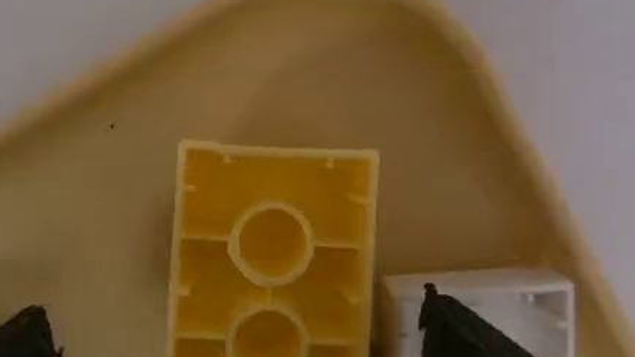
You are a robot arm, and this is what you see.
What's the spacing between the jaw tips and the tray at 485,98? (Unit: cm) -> Approximately 6.5 centimetres.
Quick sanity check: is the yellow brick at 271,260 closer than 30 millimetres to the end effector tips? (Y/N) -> Y
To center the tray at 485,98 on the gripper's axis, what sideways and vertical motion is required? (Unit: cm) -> Right by 4.9 centimetres, up by 2.8 centimetres.
